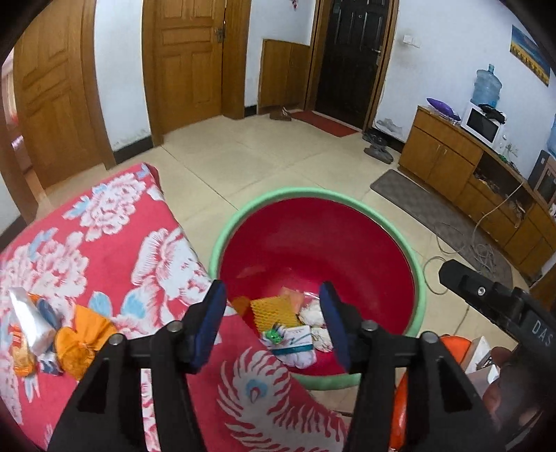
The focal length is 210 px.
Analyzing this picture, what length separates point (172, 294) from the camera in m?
0.161

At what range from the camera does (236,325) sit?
150mm

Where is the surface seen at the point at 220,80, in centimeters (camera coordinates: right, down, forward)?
(-56.8, -153.6, 176.1)

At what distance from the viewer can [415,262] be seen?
0.210 m

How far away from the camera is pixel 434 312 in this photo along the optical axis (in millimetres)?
708

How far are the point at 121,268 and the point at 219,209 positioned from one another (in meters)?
0.886

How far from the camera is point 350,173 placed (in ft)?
4.558

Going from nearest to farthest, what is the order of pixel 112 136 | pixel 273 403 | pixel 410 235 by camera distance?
pixel 273 403 → pixel 410 235 → pixel 112 136

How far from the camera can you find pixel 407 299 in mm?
203

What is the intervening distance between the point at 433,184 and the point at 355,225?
1.533m

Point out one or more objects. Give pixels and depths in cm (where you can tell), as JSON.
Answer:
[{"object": "wooden cabinet", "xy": [448, 153], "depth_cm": 108.1}, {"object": "dark door", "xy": [351, 59], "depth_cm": 171.5}, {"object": "orange wrapper", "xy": [83, 341]}, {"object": "silver packet", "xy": [31, 320]}]

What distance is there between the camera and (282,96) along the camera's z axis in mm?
2113

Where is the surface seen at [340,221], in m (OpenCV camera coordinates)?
(0.095, -0.012, 0.305)

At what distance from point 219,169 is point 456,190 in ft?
5.609

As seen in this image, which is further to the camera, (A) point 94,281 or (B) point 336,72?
(B) point 336,72

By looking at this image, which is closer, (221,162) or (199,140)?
(221,162)

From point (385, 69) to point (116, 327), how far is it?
2452mm

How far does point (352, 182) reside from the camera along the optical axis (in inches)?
51.58
